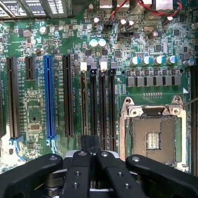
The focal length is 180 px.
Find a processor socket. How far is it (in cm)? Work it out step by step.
Pixel: (154, 136)
Endpoints: (119, 135), (186, 133)
Span in the image = √((186 - 119)² + (135 - 133)²) = 67 px
True span ≈ 7.9 cm
Depth = focal length · true span / span in the image = 180 · 7.9 / 67 = 21.2 cm
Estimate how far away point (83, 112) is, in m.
0.205
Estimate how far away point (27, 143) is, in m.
0.209
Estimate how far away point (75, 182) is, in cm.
8.0
